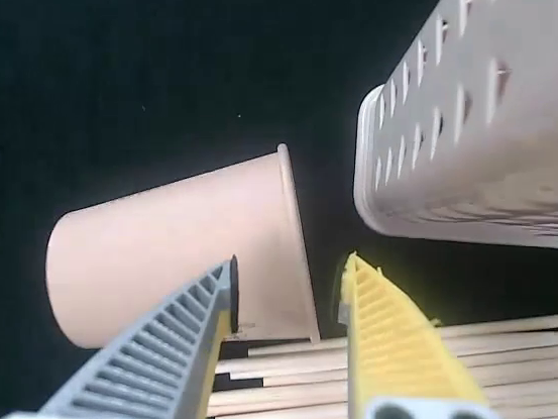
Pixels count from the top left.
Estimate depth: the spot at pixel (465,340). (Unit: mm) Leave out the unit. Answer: 211
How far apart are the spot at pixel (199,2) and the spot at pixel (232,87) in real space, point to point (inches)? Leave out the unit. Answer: 1.9
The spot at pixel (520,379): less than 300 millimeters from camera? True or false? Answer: True.
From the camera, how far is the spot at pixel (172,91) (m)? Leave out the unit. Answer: 0.225
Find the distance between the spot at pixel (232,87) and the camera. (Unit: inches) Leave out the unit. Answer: 8.9
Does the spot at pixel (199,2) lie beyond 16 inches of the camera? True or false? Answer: False.
